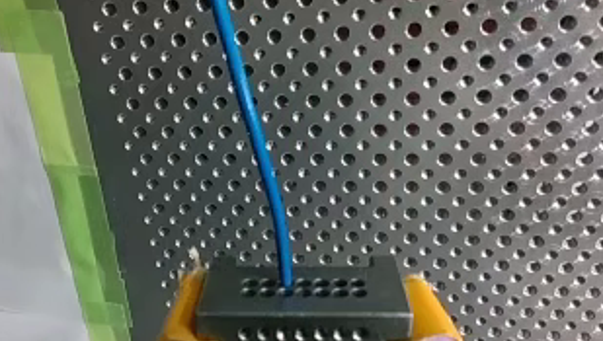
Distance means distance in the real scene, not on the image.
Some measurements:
[request] Could you work out the distance between pixel <172, 186> and pixel <549, 297>?
[reply] 27.4 cm
[request] Give the depth of pixel <172, 186> relative to the camera.
[reply] 41.5 cm
[request] What's the camera depth reading for pixel <184, 86>?
[reply] 37.7 cm
[request] i need the depth for pixel <449, 207>
[reply] 38.6 cm
[request] Is pixel <309, 242> farther from the camera than pixel <529, 47>? Write 1 for yes and 0 for no.
[reply] 1
[request] distance from camera to pixel <549, 297>?
[reply] 40.5 cm
